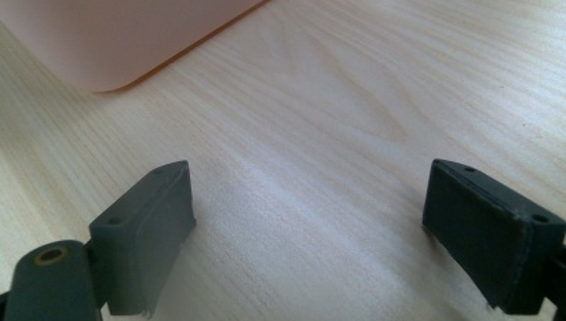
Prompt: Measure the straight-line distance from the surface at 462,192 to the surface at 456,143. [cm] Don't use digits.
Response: five centimetres

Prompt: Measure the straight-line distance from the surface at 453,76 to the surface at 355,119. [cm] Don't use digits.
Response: five centimetres

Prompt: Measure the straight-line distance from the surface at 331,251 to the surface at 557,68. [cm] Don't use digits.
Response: thirteen centimetres

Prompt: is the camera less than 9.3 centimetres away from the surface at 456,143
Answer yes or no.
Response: no

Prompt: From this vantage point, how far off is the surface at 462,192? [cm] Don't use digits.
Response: seven centimetres

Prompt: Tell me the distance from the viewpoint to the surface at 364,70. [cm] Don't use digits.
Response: fourteen centimetres

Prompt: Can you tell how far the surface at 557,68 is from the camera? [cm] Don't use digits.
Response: thirteen centimetres

